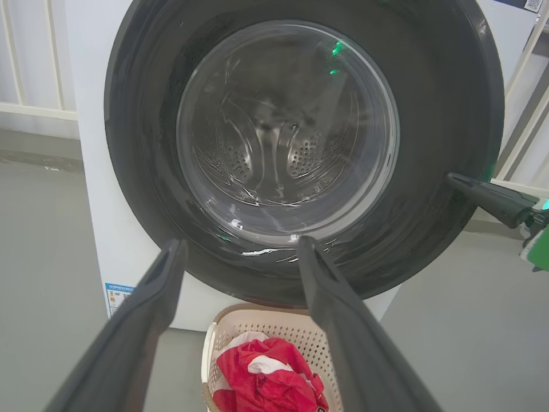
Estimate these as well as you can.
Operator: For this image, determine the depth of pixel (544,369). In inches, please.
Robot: 30.6 in.
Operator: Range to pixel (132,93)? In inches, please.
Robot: Its depth is about 14.4 in.
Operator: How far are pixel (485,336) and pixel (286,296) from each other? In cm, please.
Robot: Approximately 73.2 cm.
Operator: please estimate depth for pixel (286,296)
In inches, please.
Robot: Pixel (286,296) sits about 19.8 in away.
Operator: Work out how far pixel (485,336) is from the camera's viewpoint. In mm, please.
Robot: It's about 853 mm away.
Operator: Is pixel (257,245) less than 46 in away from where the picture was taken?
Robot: Yes
